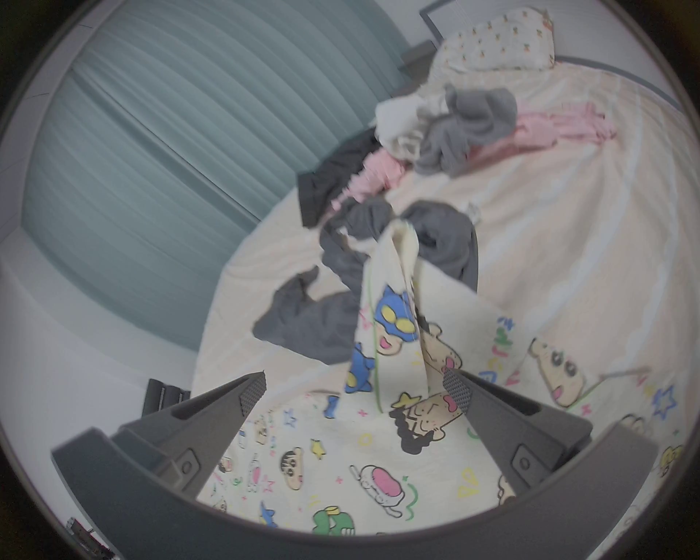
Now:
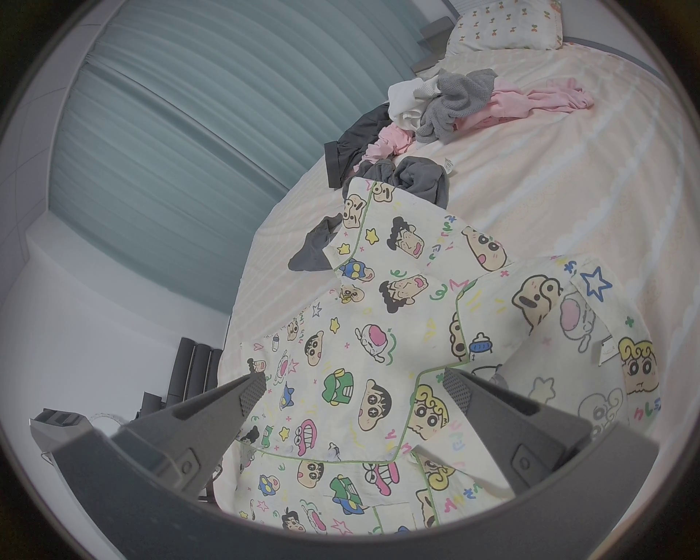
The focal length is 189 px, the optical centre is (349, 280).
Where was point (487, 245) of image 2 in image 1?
[562, 368]
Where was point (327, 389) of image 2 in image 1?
[319, 527]
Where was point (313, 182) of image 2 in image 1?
[285, 216]
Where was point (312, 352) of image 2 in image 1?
[290, 472]
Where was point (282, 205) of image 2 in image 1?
[251, 240]
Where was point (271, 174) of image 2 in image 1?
[243, 204]
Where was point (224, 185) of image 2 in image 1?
[192, 214]
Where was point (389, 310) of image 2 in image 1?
[406, 448]
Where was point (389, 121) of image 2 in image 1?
[377, 147]
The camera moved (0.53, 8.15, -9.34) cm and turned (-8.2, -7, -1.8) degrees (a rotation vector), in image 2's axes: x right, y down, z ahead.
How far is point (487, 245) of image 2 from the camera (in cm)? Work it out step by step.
Match in image 1: (562, 368)
Lens distortion: too large to triangulate
Depth ≈ 15.1 cm
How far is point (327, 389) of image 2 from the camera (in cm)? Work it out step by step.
Match in image 1: (319, 527)
Lens distortion: too large to triangulate
Depth ≈ 22.8 cm
